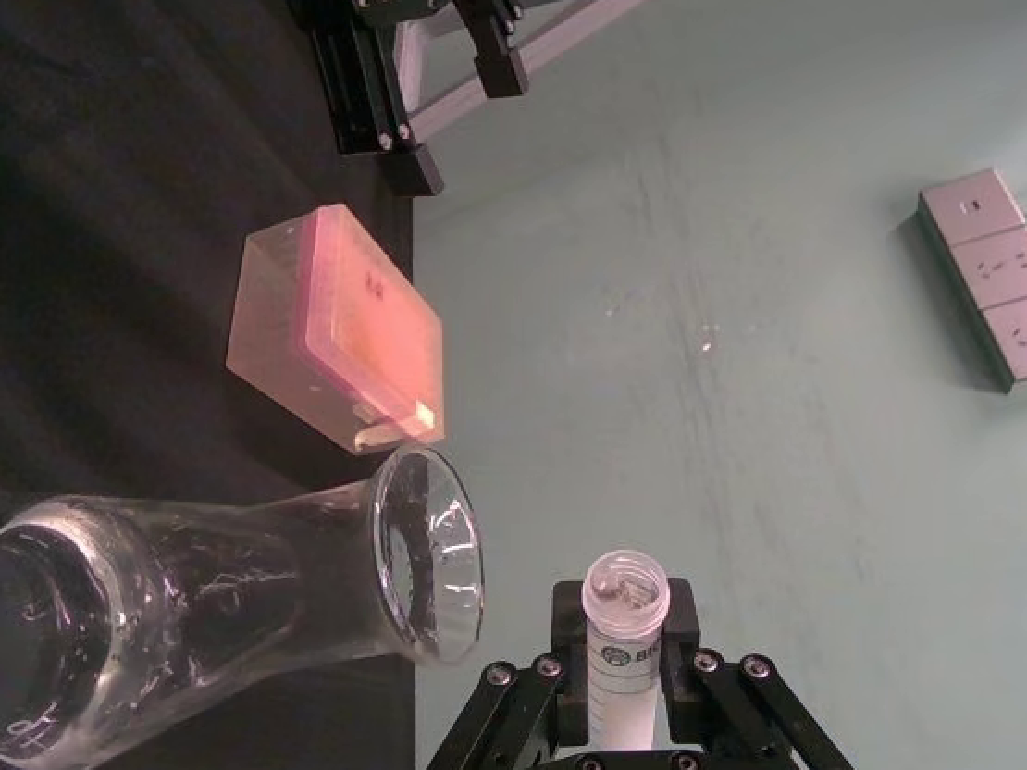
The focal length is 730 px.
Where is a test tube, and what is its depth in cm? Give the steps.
Position in the image: (626, 591)
Edge pixels: (589, 649), (659, 649)
Apparent size = 659 - 589 = 70 px
Real size ≈ 1.4 cm
Depth = focal length * real size / apparent size = 730 * 1.4 / 70 = 14.6 cm
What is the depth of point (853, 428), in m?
0.75
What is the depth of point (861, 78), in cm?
95.0
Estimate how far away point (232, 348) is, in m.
0.33
